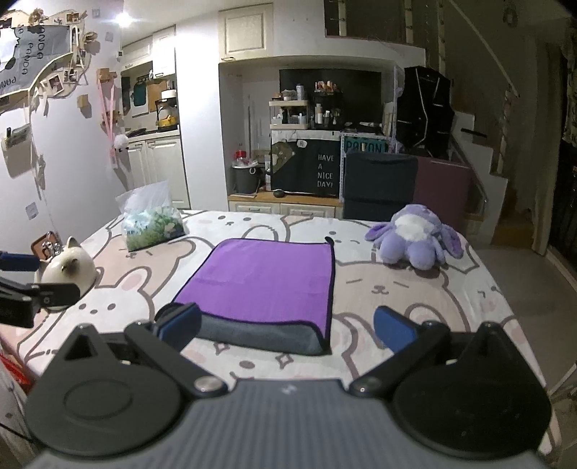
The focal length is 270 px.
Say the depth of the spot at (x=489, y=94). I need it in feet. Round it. About 5 feet from the camera.
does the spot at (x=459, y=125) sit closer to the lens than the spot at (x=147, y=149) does yes
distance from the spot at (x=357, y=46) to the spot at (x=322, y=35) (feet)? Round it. About 1 foot, straight-line.
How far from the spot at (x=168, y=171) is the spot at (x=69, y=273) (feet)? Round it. Somewhere around 8 feet.
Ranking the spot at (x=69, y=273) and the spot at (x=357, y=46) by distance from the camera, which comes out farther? My answer is the spot at (x=357, y=46).
